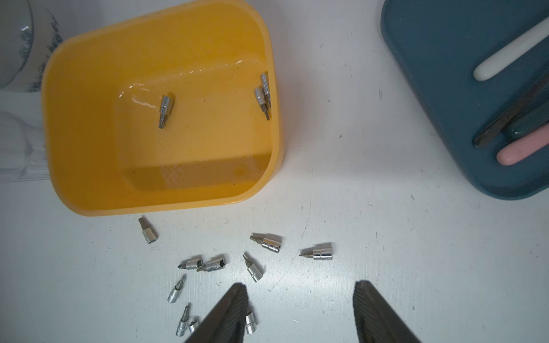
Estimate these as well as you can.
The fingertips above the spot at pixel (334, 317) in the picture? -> yes
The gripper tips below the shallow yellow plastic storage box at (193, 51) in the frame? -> yes
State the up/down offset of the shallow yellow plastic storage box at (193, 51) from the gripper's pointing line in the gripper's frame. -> up: 4.3 inches
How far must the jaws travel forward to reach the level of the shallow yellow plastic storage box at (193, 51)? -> 7.2 inches
